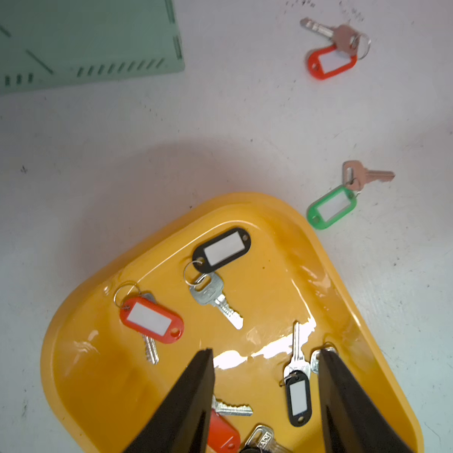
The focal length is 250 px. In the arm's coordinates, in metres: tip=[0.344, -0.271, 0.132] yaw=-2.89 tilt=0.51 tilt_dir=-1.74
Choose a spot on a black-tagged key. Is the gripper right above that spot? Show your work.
Black-tagged key: at (297, 381)
Spot straight below the gripper: (232, 287)
Gap right in the image: about 0.055 m
Gap up in the image: about -0.079 m
Image right, in the arm's axes = (cos(yaw), sin(yaw)) = (cos(-2.89), sin(-2.89)) = (-0.969, -0.249)
Image up, in the arm's axes = (-sin(yaw), cos(yaw)) = (0.249, -0.969)
Move = gap right * image right + gap up * image up = 0.055 * (-0.969, -0.249) + (-0.079) * (0.249, -0.969) = (-0.073, 0.063) m
Target = tip + move = (0.344, -0.271) + (-0.073, 0.063) = (0.271, -0.208) m
Length of the move = sqrt((-0.073)^2 + 0.063^2) = 0.096 m
Lined up (within 0.02 m)? 0.096 >= 0.02, so no
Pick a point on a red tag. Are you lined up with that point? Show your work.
Red tag: at (146, 316)
Spot straight below the gripper: (232, 287)
Gap right in the image: about -0.065 m
Gap up in the image: about -0.017 m
Image right, in the arm's axes = (cos(yaw), sin(yaw)) = (cos(-2.89), sin(-2.89)) = (-0.969, -0.249)
Image up, in the arm's axes = (-sin(yaw), cos(yaw)) = (0.249, -0.969)
Move = gap right * image right + gap up * image up = -0.065 * (-0.969, -0.249) + (-0.017) * (0.249, -0.969) = (0.059, 0.033) m
Target = tip + move = (0.344, -0.271) + (0.059, 0.033) = (0.403, -0.238) m
Length of the move = sqrt(0.059^2 + 0.033^2) = 0.068 m
Lined up (within 0.02 m)? 0.068 >= 0.02, so no
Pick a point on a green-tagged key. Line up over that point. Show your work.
Green-tagged key: at (335, 205)
Spot straight below the gripper: (232, 287)
Gap right in the image: about 0.090 m
Gap up in the image: about 0.064 m
Image right, in the arm's axes = (cos(yaw), sin(yaw)) = (cos(-2.89), sin(-2.89)) = (-0.969, -0.249)
Image up, in the arm's axes = (-sin(yaw), cos(yaw)) = (0.249, -0.969)
Move = gap right * image right + gap up * image up = 0.090 * (-0.969, -0.249) + 0.064 * (0.249, -0.969) = (-0.071, -0.084) m
Target = tip + move = (0.344, -0.271) + (-0.071, -0.084) = (0.273, -0.355) m
Length of the move = sqrt((-0.071)^2 + (-0.084)^2) = 0.110 m
Lined up already (within 0.02 m)? 0.110 >= 0.02, so no
